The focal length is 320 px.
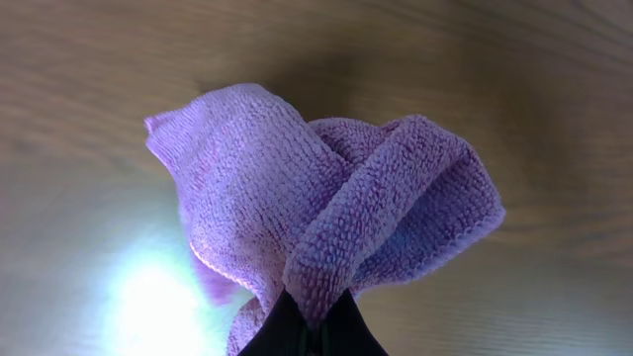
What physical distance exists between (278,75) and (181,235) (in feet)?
0.56

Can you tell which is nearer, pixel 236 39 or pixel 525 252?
pixel 236 39

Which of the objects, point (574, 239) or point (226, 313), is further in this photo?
point (574, 239)

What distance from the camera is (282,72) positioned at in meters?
0.29

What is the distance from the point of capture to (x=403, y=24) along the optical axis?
0.30 m

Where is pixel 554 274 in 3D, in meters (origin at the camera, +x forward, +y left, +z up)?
(0.325, -0.246, -0.100)

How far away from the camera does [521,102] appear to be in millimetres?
315

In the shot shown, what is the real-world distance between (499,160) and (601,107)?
121 mm

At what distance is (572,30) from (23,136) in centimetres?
52.6

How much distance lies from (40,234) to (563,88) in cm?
51.4

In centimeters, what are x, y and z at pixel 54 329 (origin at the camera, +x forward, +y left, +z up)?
(28.6, 23.3, -13.8)

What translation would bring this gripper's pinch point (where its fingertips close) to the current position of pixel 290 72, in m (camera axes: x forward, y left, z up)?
(0.201, 0.021, 0.131)

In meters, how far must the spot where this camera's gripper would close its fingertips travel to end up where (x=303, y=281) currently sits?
0.03

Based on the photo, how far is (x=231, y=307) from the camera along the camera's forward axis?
0.30 m

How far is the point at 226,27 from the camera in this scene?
0.29 m

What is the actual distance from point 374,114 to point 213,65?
6.10 inches

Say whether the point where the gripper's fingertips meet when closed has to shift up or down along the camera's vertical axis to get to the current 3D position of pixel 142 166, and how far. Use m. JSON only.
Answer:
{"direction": "up", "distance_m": 0.044}

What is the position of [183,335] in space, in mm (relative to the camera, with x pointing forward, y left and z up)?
(296, 121, -148)

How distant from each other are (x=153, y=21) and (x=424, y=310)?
372 millimetres

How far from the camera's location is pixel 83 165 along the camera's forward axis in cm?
28.3

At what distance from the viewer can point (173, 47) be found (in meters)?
0.29

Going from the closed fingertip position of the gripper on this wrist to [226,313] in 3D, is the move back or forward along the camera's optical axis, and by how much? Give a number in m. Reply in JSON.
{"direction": "forward", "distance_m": 0.203}

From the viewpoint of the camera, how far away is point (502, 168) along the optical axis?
0.32 metres

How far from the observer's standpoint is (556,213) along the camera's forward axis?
32.2 centimetres

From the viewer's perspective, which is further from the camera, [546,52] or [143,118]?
[546,52]
